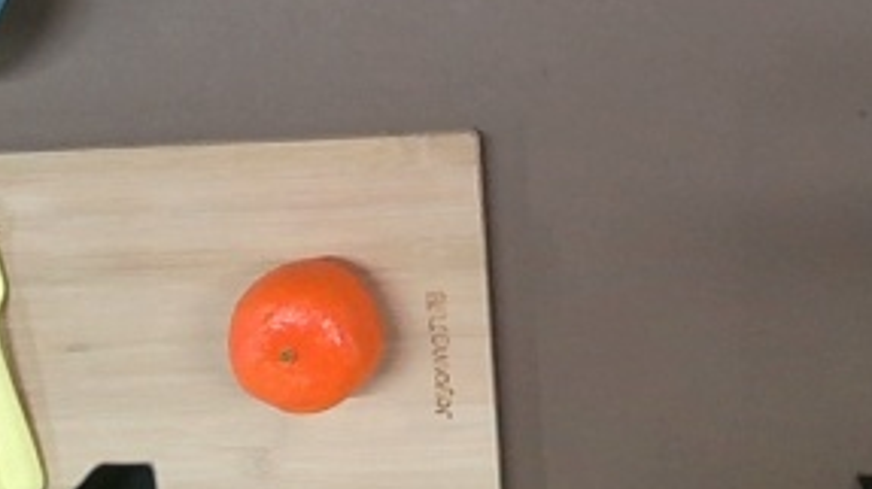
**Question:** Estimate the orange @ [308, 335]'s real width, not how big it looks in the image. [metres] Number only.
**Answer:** 0.077

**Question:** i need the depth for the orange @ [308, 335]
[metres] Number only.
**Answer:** 0.569

